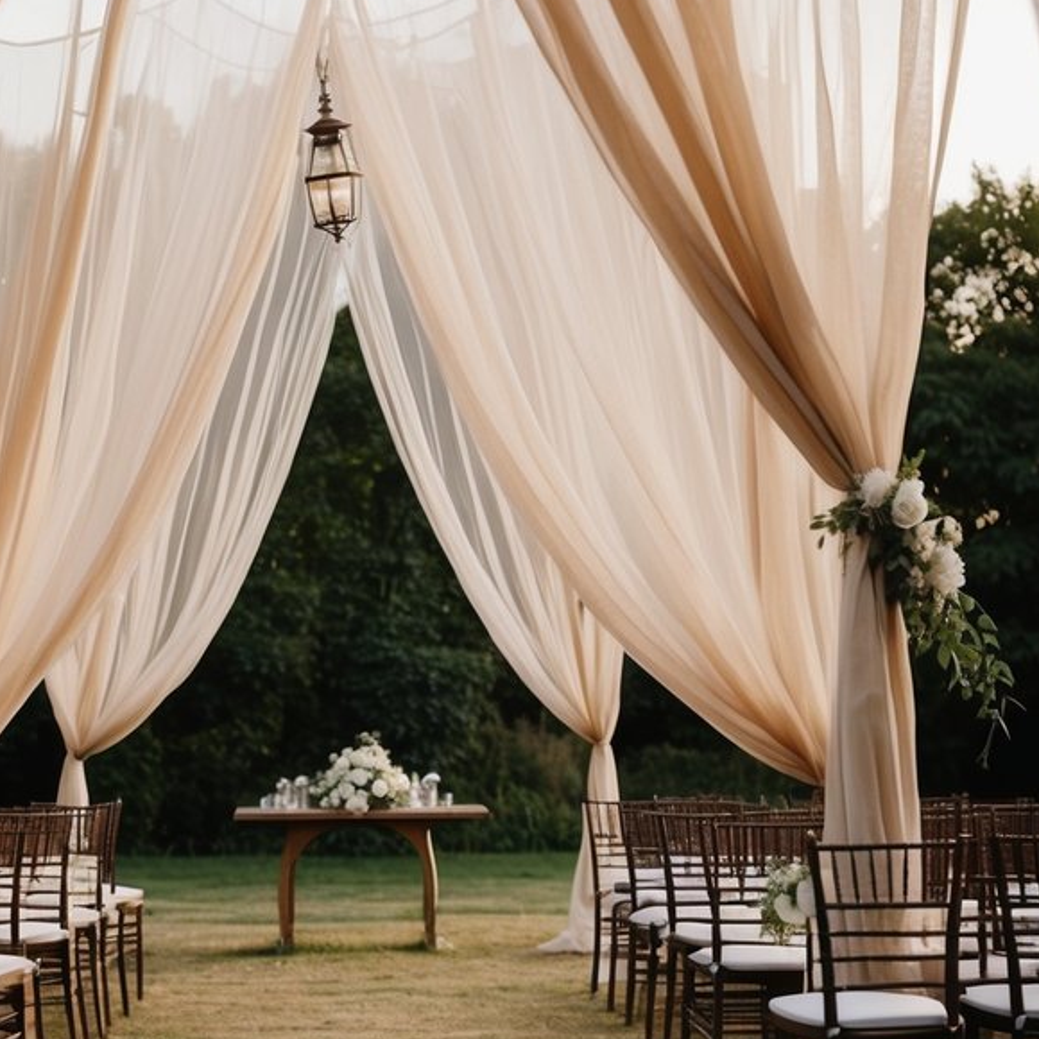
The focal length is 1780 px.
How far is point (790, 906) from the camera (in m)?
5.369
